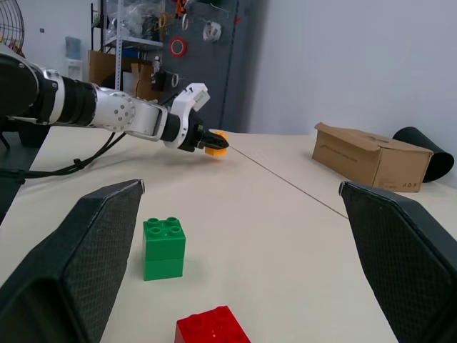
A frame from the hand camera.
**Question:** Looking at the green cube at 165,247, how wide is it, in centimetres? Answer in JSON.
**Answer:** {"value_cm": 3.2}

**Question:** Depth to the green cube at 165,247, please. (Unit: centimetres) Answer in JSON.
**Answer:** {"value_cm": 22.0}

